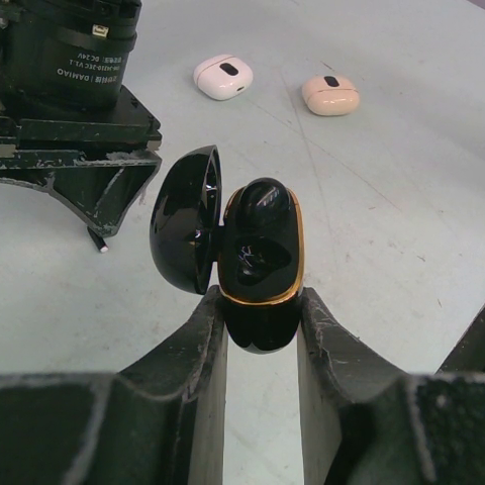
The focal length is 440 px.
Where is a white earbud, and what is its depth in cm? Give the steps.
Position in the image: (222, 73)
Endpoints: (207, 61), (239, 93)
Apparent size = √((239 − 207)² + (93 − 61)²) = 45 px
Real size ≈ 4.3 cm
Distance from the camera = focal length × real size / apparent size = 440 × 4.3 / 45 = 42.0 cm
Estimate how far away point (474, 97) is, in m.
0.488
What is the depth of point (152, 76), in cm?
41.8
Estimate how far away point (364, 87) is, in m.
0.463
